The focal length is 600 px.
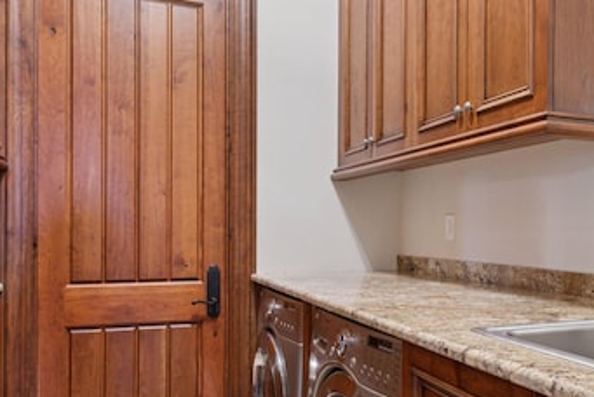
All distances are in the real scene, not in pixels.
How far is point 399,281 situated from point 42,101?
5.21ft

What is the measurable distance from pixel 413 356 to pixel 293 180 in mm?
1620

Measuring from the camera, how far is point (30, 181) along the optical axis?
2.43 m

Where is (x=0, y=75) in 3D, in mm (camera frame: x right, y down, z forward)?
(-1096, -450, 2370)

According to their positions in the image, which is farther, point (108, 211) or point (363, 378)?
point (108, 211)

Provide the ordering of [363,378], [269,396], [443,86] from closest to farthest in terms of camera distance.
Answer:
[363,378] < [443,86] < [269,396]

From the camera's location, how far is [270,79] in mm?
2732

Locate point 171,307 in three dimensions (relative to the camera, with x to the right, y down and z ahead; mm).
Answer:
(-530, 469, 2569)

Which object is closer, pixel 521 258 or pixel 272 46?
pixel 521 258

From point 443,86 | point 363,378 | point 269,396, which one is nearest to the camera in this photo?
point 363,378

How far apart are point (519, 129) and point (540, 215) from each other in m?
0.58

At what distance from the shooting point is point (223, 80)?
2704mm

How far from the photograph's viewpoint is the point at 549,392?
0.78m

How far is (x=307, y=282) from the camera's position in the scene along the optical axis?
2231 millimetres

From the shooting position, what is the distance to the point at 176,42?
8.79 feet

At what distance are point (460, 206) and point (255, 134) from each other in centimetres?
94

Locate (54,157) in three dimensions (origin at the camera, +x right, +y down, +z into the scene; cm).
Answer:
(-96, -16, 250)

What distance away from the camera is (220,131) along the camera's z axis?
2.68m

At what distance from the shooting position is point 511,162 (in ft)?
6.97

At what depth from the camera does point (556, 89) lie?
1.44 metres

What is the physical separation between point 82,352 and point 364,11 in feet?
6.00

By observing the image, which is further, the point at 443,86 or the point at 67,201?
the point at 67,201

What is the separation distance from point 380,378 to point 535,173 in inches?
41.4
